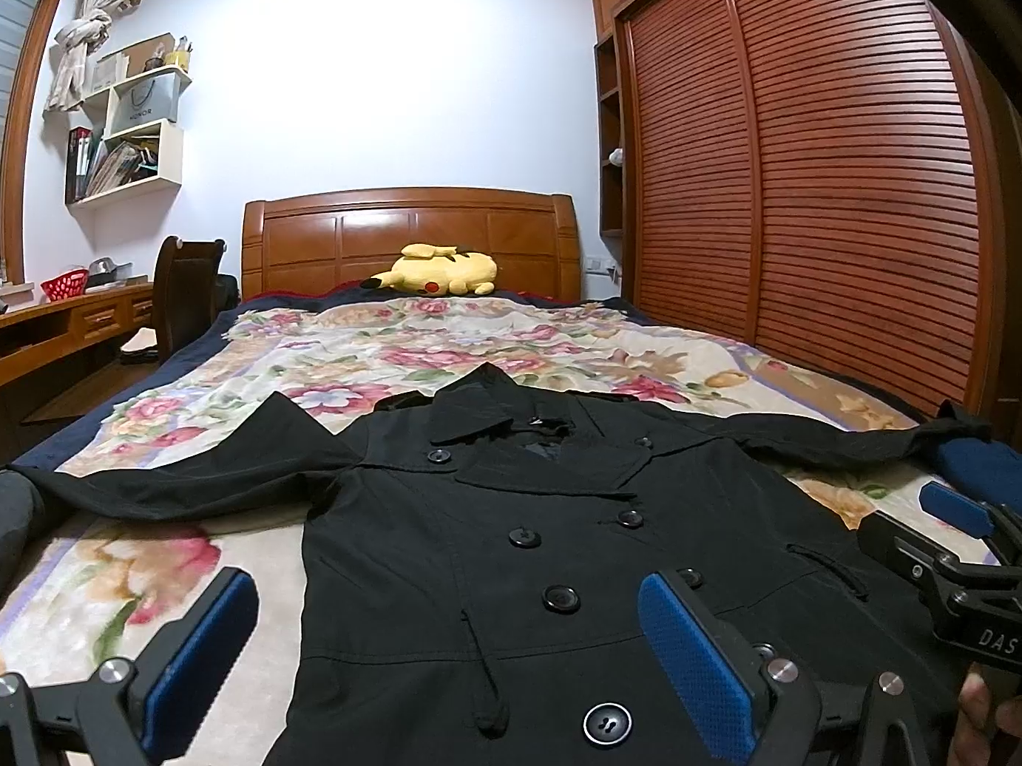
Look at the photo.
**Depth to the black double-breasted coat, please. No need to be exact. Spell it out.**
thirty-three centimetres

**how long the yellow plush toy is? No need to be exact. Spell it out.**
forty centimetres

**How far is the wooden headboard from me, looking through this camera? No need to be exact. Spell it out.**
one hundred seventy-five centimetres

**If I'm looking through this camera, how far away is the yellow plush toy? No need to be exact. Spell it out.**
one hundred sixty centimetres

